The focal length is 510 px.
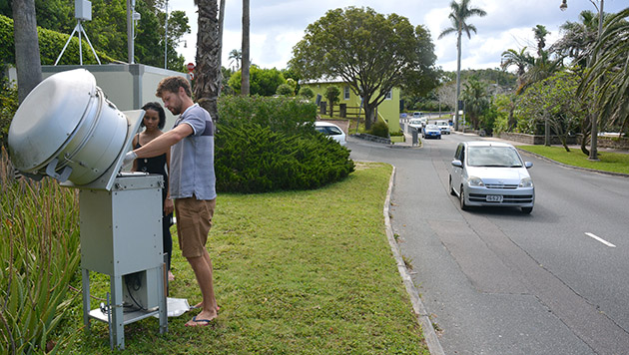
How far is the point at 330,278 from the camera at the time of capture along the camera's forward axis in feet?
19.4

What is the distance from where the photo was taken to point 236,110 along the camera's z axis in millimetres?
13898

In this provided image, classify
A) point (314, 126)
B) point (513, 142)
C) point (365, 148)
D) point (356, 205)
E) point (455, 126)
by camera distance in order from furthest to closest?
1. point (455, 126)
2. point (513, 142)
3. point (365, 148)
4. point (314, 126)
5. point (356, 205)

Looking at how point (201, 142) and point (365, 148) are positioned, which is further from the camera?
point (365, 148)

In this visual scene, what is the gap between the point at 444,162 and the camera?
2686cm

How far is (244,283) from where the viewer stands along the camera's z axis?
5.53 m

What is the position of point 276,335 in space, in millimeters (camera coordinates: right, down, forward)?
(-328, 1350, 4316)

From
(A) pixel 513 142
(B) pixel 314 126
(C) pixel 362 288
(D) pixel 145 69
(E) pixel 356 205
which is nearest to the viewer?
(C) pixel 362 288

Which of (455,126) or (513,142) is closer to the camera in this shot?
(513,142)

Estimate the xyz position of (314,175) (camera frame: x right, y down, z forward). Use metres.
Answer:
(-0.01, -0.06, 13.13)

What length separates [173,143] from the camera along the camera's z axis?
3850 millimetres

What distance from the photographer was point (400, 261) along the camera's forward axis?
6.94 meters

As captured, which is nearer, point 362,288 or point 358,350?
point 358,350

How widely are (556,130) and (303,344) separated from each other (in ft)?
126

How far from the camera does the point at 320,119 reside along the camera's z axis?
1939 inches

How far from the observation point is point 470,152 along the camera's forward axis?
528 inches

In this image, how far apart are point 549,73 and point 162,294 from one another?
4676 centimetres

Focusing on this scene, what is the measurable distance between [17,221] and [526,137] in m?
45.9

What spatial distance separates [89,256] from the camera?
3791 millimetres

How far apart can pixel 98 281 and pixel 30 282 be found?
3.99 ft

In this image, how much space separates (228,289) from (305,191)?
738 cm

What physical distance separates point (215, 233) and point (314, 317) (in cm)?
344

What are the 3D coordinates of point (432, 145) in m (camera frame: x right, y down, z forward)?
(9.82, -2.69, 42.00)
